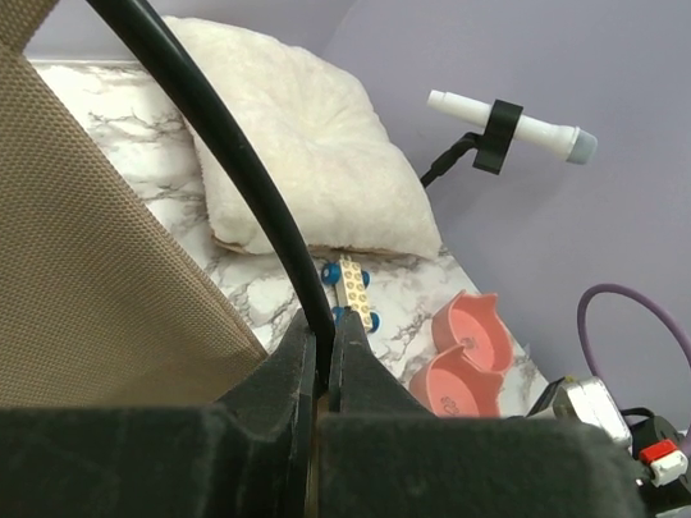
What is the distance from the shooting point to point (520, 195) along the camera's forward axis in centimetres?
80.8

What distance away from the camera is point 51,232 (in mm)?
104

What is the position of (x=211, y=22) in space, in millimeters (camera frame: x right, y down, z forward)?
(-176, -312, 659)

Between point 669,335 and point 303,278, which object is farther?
point 669,335

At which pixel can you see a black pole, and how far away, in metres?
[224, 138], 0.087 metres

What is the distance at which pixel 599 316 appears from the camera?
0.79m

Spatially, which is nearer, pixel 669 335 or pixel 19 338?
pixel 19 338

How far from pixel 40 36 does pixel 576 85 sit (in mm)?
699

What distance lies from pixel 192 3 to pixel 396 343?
53.4 centimetres

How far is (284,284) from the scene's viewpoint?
2.022 ft

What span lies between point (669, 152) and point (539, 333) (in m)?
0.35

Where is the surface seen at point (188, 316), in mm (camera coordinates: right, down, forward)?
(-38, 14, 123)

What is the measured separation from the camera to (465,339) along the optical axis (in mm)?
741

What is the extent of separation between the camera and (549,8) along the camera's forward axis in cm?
70.7

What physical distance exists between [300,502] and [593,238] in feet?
2.59

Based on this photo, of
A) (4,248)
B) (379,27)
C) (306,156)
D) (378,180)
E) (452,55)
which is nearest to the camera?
(4,248)

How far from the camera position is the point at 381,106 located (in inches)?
36.33

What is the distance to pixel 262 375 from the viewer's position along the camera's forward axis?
0.312 feet
